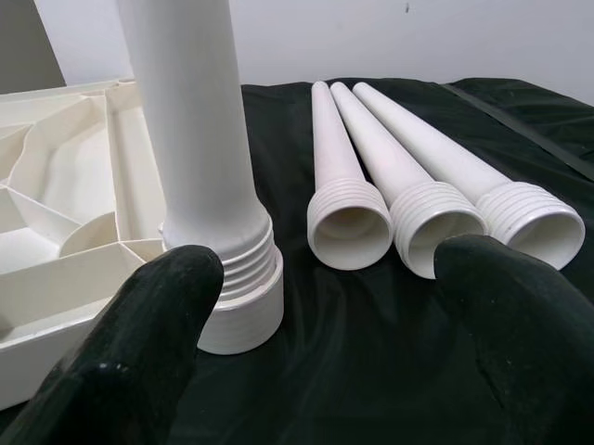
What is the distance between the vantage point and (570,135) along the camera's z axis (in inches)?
15.04

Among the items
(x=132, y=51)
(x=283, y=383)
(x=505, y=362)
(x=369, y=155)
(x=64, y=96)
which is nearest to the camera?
(x=505, y=362)

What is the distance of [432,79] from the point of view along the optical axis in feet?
1.944

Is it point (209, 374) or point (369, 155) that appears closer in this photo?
point (209, 374)

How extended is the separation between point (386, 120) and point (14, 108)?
1.392 ft

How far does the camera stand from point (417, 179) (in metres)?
0.245

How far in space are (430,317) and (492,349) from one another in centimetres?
13.2

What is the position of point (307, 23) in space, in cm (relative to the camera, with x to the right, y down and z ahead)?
(1.5, -29.2, 56.1)

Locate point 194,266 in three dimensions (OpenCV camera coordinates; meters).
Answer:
(-0.023, 0.011, 0.085)

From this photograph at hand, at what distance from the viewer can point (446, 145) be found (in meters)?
0.297

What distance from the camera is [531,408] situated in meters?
0.065

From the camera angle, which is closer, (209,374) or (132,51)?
(132,51)

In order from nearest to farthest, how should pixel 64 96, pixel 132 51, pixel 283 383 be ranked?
pixel 132 51 < pixel 283 383 < pixel 64 96

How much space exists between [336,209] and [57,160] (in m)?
0.289

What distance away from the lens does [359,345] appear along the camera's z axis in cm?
18.9

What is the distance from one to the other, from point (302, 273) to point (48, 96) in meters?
0.416

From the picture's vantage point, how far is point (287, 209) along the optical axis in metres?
0.293

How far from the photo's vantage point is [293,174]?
341 millimetres

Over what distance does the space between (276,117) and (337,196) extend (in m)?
0.278

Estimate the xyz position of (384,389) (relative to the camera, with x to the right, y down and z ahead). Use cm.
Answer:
(3.9, 7.8, 16.8)

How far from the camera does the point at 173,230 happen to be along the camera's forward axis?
15.9cm

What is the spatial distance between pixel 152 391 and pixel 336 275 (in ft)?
0.572

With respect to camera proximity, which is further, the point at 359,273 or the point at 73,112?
the point at 73,112
